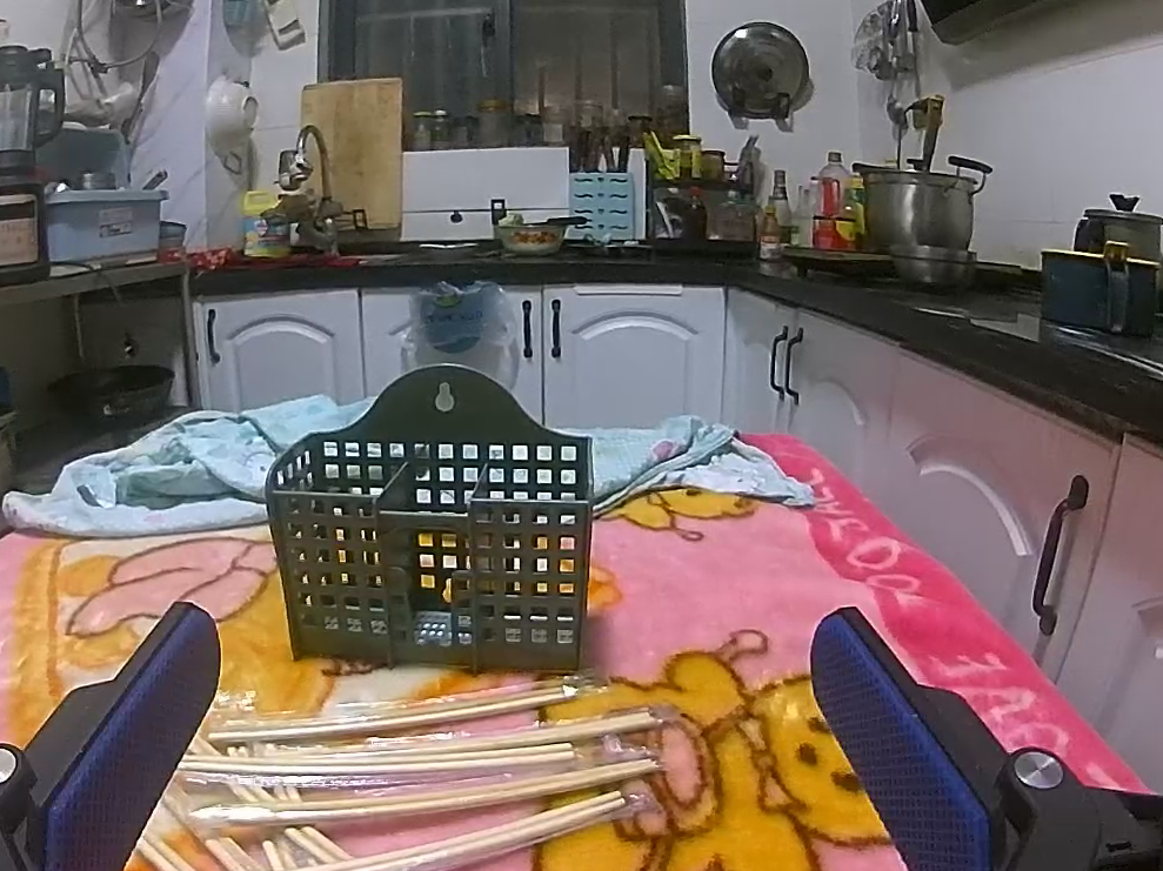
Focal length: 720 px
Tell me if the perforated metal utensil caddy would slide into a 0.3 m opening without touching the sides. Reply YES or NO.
YES
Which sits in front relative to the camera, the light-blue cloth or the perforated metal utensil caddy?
The perforated metal utensil caddy
